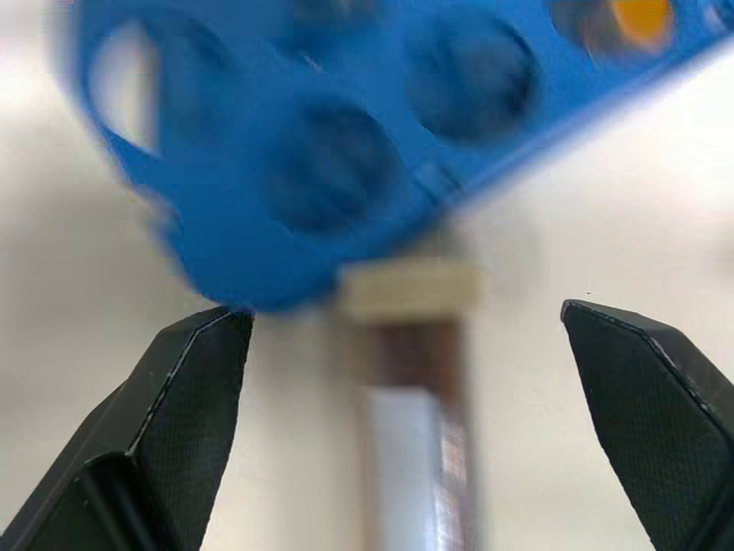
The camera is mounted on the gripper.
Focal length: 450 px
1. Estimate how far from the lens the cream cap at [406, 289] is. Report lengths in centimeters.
The camera is 10.9 centimeters from the cream cap at [406, 289].
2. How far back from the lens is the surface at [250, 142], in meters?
0.098 meters or so.
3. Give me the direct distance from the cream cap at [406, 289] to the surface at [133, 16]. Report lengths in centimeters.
My estimate is 8.7 centimeters.
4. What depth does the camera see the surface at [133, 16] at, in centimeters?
Maybe 9.9 centimeters.
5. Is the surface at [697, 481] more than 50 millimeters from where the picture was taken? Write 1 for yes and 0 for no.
1
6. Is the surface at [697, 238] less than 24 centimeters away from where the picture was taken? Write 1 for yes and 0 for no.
1
